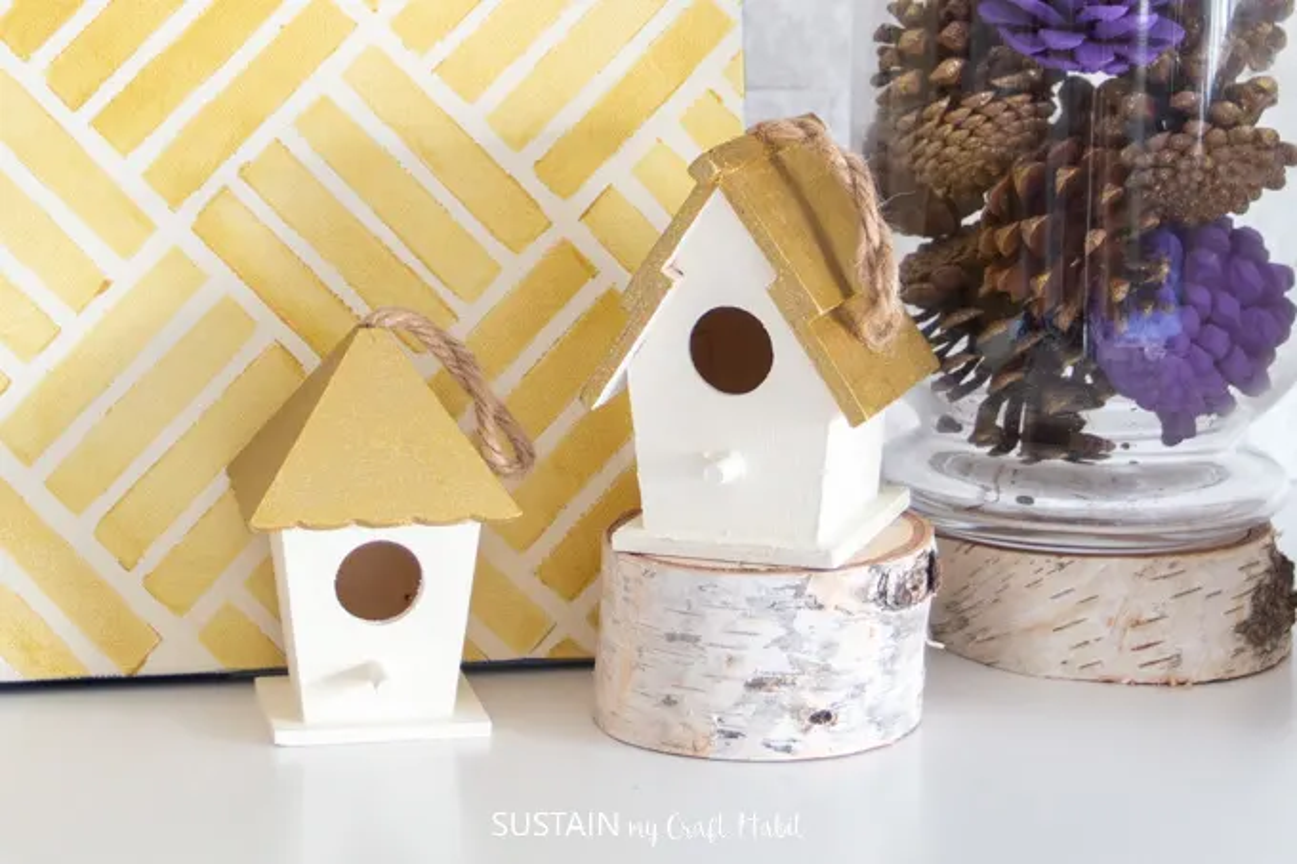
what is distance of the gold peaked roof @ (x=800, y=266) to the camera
roughly 72.7 cm
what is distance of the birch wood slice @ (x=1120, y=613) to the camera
roughly 79.6 cm
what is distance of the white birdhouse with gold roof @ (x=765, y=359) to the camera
roughly 76.3 cm
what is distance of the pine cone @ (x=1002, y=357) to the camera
roughly 79.9 cm
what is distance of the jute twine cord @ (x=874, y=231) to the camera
roughly 72.1 cm
